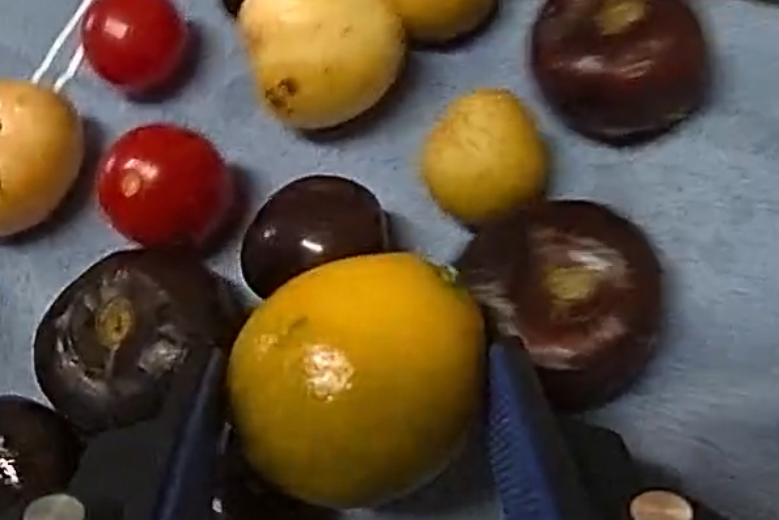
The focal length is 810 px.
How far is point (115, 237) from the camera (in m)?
0.199
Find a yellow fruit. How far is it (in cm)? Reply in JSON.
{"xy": [356, 380], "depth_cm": 10.6}
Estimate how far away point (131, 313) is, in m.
0.162
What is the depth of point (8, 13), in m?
0.264
